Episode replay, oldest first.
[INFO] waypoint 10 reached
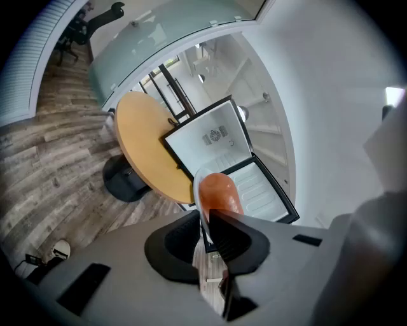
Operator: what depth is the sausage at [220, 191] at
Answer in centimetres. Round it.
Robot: Roughly 11cm from the viewpoint.
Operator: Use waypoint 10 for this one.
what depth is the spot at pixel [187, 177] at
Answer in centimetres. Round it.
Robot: The depth is 68cm.
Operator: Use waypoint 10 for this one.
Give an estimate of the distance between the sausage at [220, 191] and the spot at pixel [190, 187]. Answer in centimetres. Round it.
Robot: Looks like 56cm.
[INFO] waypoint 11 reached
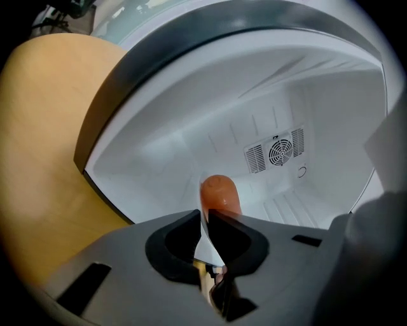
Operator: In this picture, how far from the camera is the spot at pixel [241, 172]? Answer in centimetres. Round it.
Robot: The depth is 29cm.
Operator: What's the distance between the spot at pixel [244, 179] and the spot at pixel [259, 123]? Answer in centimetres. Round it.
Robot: I'd say 18cm.
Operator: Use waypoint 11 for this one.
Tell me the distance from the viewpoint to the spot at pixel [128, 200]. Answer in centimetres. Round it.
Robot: The depth is 9cm.
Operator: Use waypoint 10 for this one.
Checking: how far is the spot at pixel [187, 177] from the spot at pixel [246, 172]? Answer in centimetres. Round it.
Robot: Around 40cm, point to point.
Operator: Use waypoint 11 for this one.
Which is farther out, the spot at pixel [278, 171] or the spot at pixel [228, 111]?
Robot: The spot at pixel [278, 171] is the farther one.
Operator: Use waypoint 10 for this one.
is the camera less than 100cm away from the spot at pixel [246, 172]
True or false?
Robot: true
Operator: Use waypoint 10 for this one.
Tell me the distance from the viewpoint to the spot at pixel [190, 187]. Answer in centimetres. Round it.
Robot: Depth: 64cm.
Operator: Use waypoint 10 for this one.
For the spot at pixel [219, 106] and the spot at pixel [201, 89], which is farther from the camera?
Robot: The spot at pixel [201, 89], by depth.
